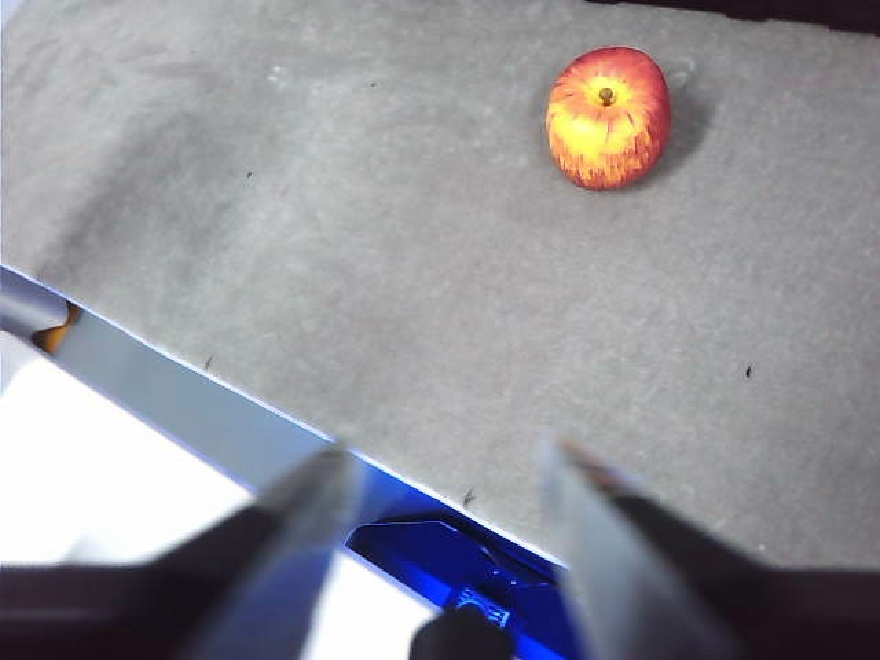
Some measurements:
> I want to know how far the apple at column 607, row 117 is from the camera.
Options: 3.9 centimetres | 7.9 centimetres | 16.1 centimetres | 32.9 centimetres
32.9 centimetres
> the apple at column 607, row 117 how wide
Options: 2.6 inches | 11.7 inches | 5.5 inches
2.6 inches
